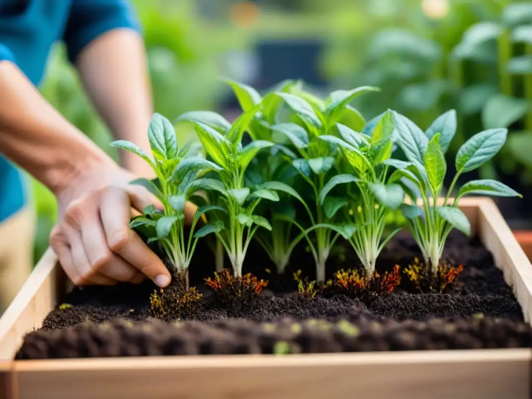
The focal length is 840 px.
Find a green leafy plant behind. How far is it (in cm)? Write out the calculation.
Pixel: (173, 193)
Edge pixels: (160, 115), (184, 269)
Size in the image = √((184 - 160)² + (269 - 115)²) = 156 px
Actual size ≈ 14.1 cm
Depth = focal length · actual size / size in the image = 840 · 14.1 / 156 = 75.9 cm
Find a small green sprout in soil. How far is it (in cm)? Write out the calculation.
Pixel: (433, 180)
Edge pixels: (429, 287), (450, 111)
Size in the image = √((450 - 429)² + (287 - 111)²) = 177 px
Actual size ≈ 16.1 cm
Depth = focal length · actual size / size in the image = 840 · 16.1 / 177 = 76.4 cm
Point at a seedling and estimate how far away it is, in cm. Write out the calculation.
Pixel: (319, 161)
Edge pixels: (316, 97), (320, 284)
Size in the image = √((320 - 316)² + (284 - 97)²) = 187 px
Actual size ≈ 17.7 cm
Depth = focal length · actual size / size in the image = 840 · 17.7 / 187 = 79.5 cm
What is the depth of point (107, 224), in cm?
77.9
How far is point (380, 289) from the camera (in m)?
0.772
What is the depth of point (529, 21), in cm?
113.4
